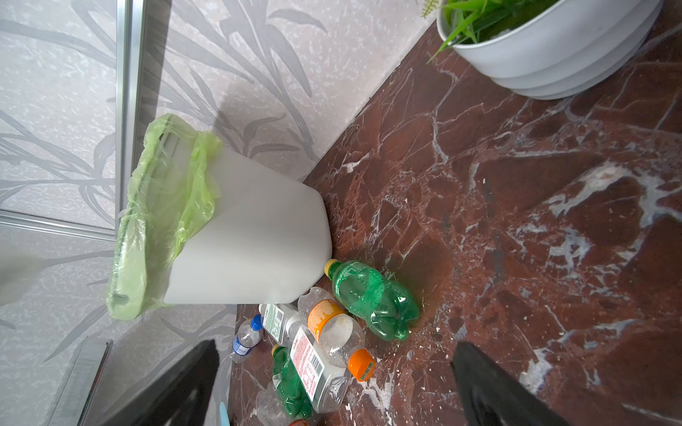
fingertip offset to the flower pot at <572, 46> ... 162mm to the right, 109mm up, 127mm forward
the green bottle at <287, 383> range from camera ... 399mm
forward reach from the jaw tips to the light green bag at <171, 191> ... 212mm
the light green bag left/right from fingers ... 191mm to the left
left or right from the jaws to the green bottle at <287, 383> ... left
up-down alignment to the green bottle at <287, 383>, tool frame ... 327mm down
